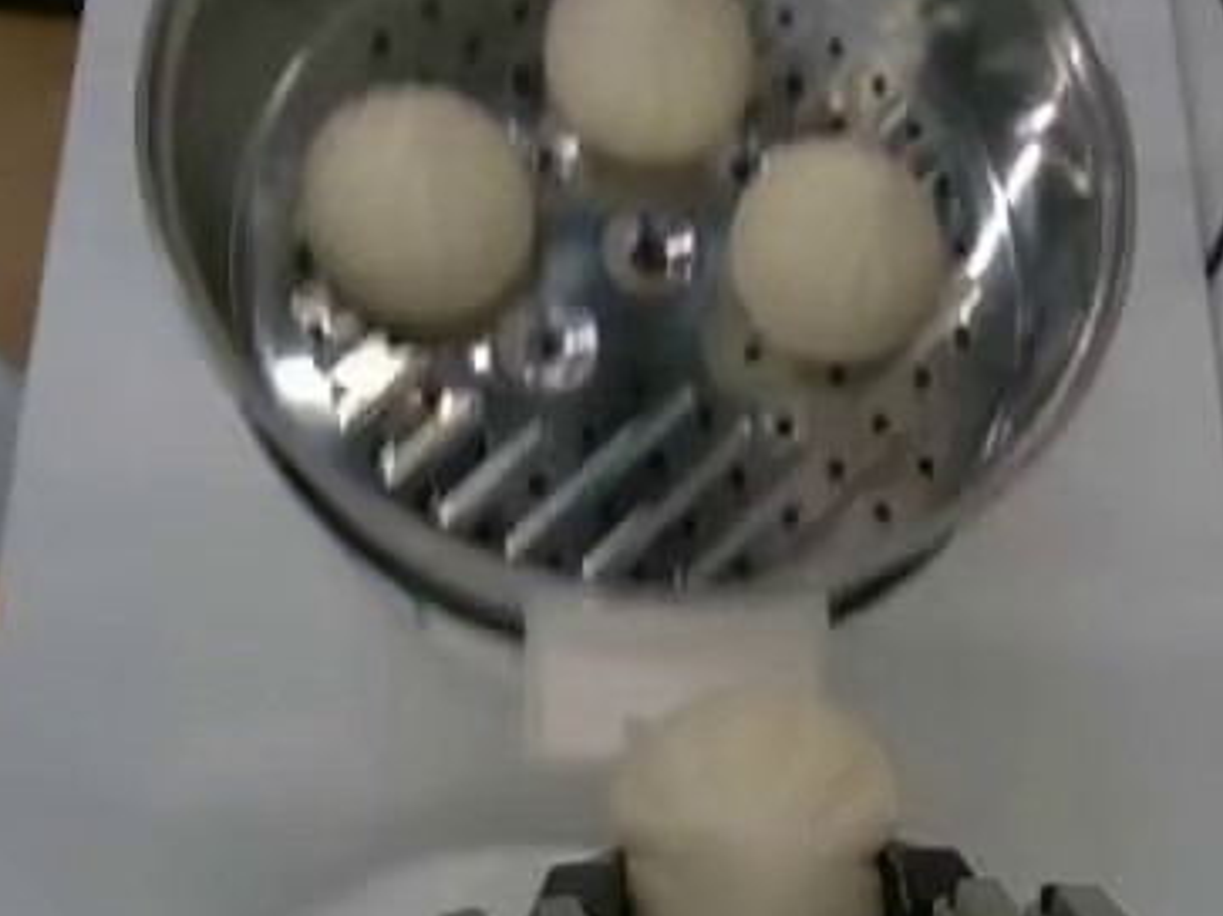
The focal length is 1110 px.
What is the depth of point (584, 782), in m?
0.502
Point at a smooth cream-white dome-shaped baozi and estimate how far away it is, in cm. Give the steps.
Pixel: (416, 183)
Opposite edges: (331, 278), (504, 133)
Size in pixels = √((504 − 331)² + (278 − 133)²) = 226 px
Real size ≈ 7.3 cm
Depth = focal length × real size / size in pixels = 1110 × 7.3 / 226 = 35.9 cm
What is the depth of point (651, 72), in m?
0.371
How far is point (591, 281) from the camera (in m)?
0.391
